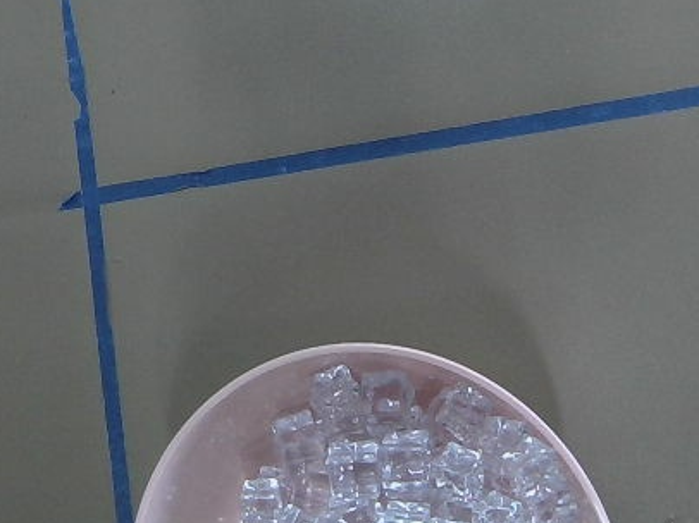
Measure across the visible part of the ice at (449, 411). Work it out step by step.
Physical span ≈ 2.6 cm
Edge pixels: (432, 404), (482, 424)
Span in pixels = √((482 − 432)² + (424 − 404)²) = 54 px
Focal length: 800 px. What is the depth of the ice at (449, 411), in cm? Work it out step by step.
Distance from the camera = focal length × physical span ÷ span in pixels = 800 × 2.6 ÷ 54 = 38.5 cm
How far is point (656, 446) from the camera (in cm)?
39.5
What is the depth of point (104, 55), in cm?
46.0
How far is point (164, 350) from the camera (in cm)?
44.1
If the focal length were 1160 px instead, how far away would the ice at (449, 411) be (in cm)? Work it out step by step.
Distance from the camera = focal length × physical span ÷ span in pixels = 1160 × 2.6 ÷ 54 = 55.9 cm
